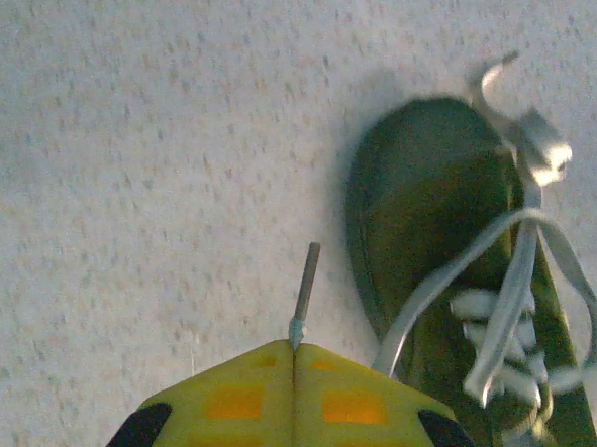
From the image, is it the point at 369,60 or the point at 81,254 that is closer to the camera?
the point at 81,254

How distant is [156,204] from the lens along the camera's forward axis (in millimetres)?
197

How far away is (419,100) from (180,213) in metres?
0.134

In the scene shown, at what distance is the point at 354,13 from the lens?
0.223m

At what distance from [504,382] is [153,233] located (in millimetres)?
174

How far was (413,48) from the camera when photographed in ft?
0.756

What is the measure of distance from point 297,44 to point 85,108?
115mm

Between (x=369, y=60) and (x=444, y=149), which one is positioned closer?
(x=444, y=149)

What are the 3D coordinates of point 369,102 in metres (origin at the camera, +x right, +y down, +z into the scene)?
(0.040, -0.069, 0.224)

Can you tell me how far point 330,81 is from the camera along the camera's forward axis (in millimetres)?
219

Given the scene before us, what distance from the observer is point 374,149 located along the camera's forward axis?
0.197 metres

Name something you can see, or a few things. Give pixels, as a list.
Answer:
- laces (516,284)

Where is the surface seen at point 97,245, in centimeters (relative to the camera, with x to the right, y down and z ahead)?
(-9.9, 1.1, 19.1)

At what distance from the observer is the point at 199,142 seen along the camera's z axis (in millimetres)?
203

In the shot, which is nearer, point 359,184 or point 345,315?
point 359,184

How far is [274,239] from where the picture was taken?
0.210 m

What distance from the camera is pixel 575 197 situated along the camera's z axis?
254mm

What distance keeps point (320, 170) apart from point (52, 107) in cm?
13.9
